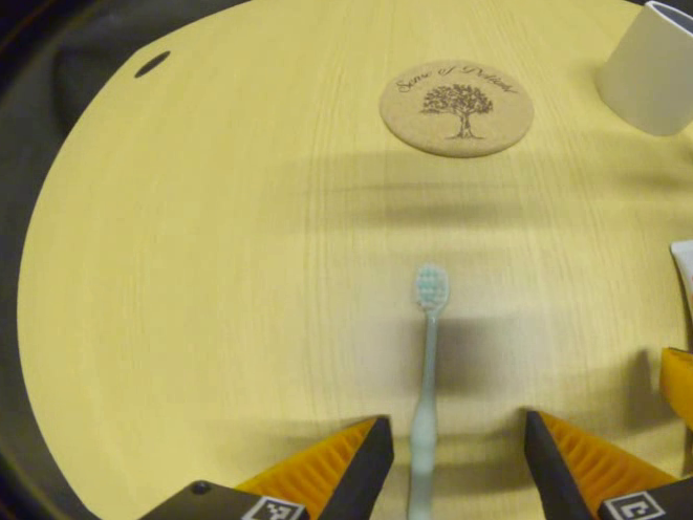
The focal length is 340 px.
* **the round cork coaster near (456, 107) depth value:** 15.7 centimetres.
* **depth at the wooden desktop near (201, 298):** 17.0 centimetres.
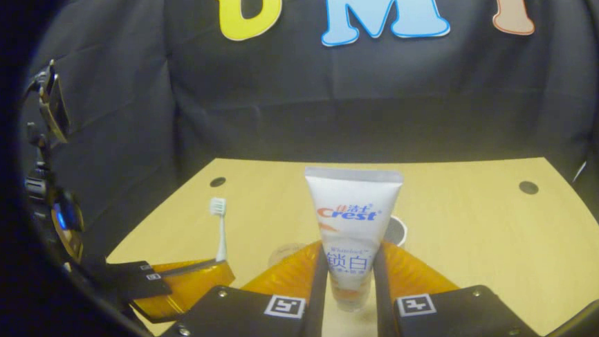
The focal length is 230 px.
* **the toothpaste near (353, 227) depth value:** 10.5 centimetres.
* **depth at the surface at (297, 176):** 59.6 centimetres.
